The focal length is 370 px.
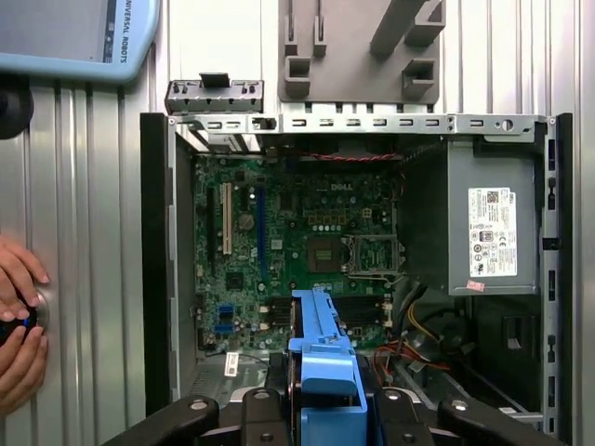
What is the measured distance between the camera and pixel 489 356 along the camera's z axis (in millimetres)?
429

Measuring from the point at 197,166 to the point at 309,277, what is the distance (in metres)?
0.192

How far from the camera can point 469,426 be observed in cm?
9.8

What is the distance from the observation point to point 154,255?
295 mm

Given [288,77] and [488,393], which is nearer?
[488,393]

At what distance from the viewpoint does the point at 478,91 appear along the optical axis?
480mm

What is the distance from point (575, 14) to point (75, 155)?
26.71 inches

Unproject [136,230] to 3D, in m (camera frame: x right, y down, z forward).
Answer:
(-0.206, 0.004, 0.467)

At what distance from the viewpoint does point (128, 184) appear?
46.6 centimetres

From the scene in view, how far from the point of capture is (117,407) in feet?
1.542

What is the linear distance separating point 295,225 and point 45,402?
0.394 meters

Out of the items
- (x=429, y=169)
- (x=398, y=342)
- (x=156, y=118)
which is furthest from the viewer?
(x=398, y=342)

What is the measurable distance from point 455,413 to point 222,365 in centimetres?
39.6

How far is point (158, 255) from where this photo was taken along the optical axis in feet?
0.970

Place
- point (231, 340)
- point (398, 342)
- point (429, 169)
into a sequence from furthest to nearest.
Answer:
point (231, 340) → point (398, 342) → point (429, 169)

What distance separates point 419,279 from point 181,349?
26.6cm

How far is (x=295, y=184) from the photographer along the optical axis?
0.453 metres

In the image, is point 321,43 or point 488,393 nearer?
point 488,393

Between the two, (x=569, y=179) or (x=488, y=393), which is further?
(x=488, y=393)

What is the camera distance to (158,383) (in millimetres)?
297

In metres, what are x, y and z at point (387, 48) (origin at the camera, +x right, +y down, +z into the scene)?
(0.112, -0.224, 0.457)

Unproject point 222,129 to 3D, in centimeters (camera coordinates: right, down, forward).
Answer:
(-6.0, -7.9, 29.6)

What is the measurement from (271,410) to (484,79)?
0.519 meters
